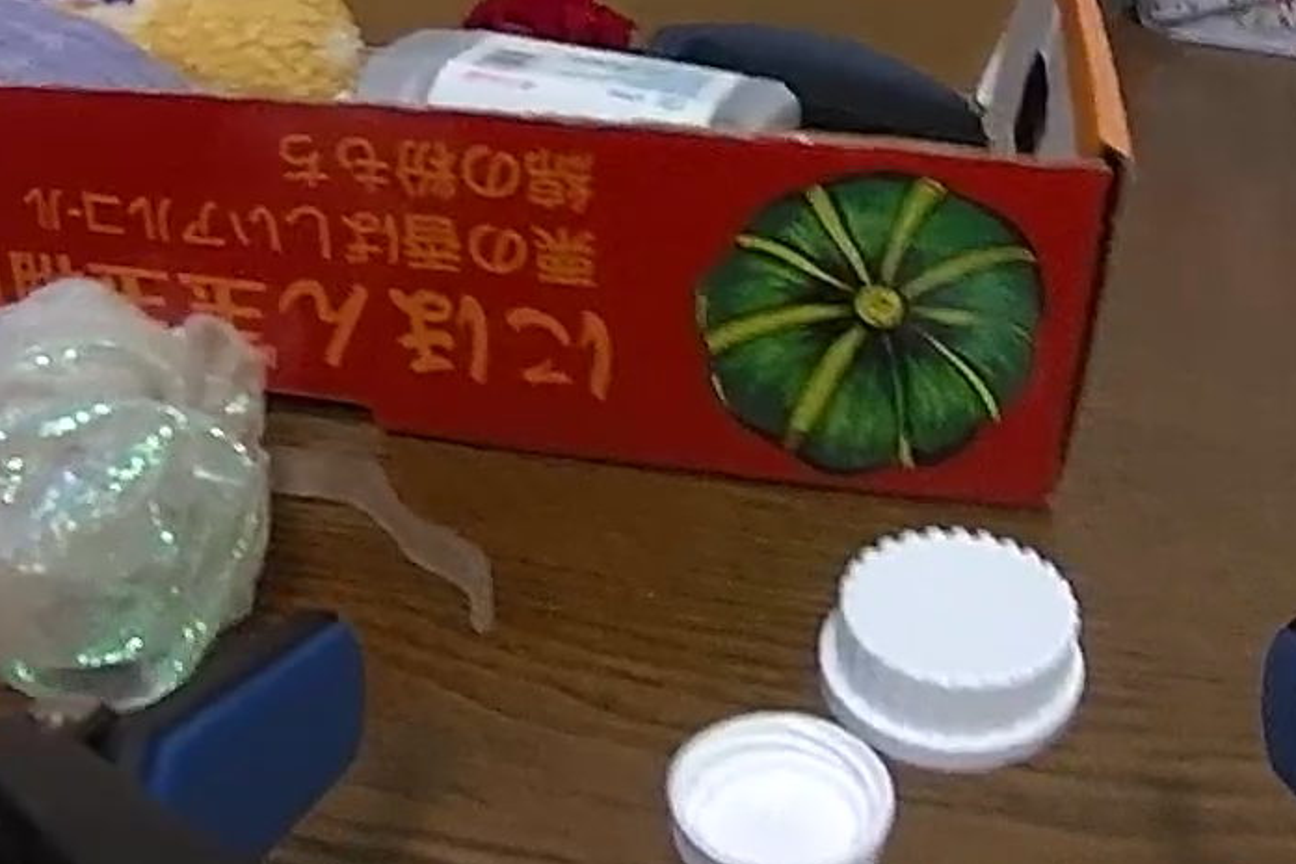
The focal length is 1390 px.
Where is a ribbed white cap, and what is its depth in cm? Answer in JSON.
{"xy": [954, 640], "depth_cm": 19.9}
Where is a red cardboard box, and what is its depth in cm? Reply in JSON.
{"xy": [809, 303], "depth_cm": 23.7}
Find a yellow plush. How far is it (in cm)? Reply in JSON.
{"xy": [272, 36], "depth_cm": 35.0}
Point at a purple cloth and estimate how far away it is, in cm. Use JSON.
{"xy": [25, 43], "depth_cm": 29.7}
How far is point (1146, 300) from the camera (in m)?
0.340
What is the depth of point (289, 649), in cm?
11.3
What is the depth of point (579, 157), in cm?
22.8
